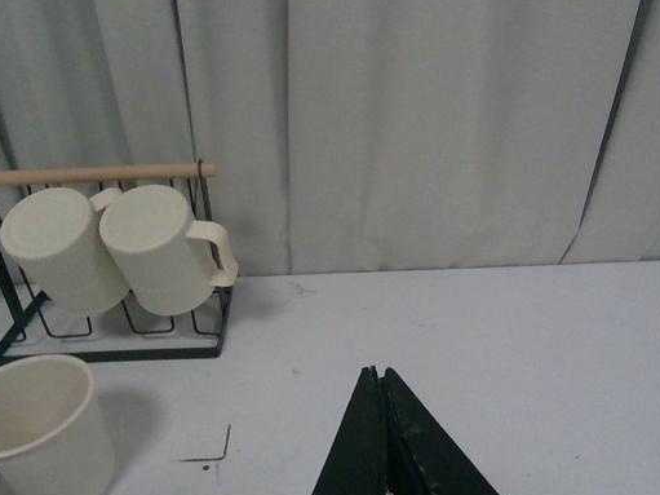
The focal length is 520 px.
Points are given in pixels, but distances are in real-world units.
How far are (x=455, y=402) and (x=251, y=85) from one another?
0.348 m

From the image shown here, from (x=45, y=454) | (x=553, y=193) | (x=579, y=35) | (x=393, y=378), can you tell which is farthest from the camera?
(x=553, y=193)

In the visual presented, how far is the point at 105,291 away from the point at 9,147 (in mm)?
218

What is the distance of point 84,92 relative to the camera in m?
0.499

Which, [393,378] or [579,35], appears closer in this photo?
[393,378]

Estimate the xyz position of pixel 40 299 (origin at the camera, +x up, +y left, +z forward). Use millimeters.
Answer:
(-57, 319, 553)

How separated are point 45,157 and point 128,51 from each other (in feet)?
0.525

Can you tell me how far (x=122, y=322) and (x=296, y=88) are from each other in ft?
0.985

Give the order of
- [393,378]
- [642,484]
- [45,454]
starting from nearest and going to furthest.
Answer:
1. [393,378]
2. [45,454]
3. [642,484]

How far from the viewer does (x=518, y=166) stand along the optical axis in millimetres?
557

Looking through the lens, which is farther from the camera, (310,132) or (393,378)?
(310,132)

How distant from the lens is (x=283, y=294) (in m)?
0.607

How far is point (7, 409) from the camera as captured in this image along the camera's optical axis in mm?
366

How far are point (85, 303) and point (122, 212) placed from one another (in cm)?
9.9

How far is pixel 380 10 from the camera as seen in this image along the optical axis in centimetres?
46.5

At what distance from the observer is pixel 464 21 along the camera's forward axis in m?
0.475

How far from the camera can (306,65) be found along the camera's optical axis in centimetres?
48.4

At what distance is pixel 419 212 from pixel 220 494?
1.185ft

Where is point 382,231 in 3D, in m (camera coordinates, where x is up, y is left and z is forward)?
(0.018, -0.061, 0.606)

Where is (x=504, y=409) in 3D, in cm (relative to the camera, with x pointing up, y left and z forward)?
(-14.0, -15.1, 44.5)

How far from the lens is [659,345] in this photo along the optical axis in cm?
51.8

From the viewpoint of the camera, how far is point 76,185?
0.502m

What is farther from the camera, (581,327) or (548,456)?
(581,327)
